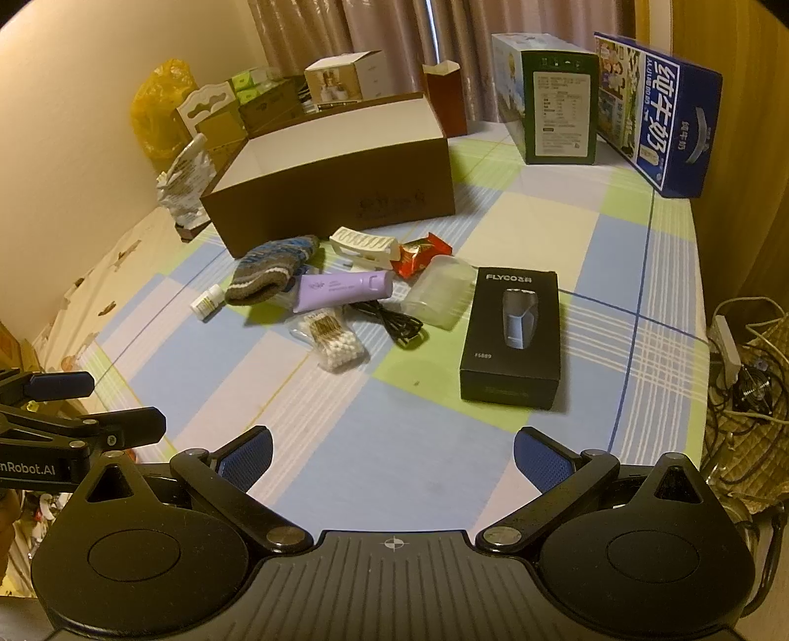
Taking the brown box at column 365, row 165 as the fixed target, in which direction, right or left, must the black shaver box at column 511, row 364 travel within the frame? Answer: left
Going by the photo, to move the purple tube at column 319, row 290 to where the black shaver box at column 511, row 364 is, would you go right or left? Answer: right
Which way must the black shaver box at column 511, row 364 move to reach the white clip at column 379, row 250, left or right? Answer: left
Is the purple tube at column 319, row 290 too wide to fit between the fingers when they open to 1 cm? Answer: Yes
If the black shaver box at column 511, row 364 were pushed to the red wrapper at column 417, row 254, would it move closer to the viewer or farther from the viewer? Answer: farther
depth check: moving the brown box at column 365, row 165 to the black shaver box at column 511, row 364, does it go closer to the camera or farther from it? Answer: closer
